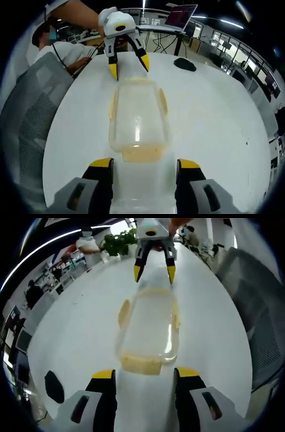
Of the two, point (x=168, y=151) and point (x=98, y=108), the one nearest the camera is point (x=168, y=151).
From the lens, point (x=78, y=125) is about 16.5 cm away.
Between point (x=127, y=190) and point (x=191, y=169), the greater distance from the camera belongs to point (x=127, y=190).
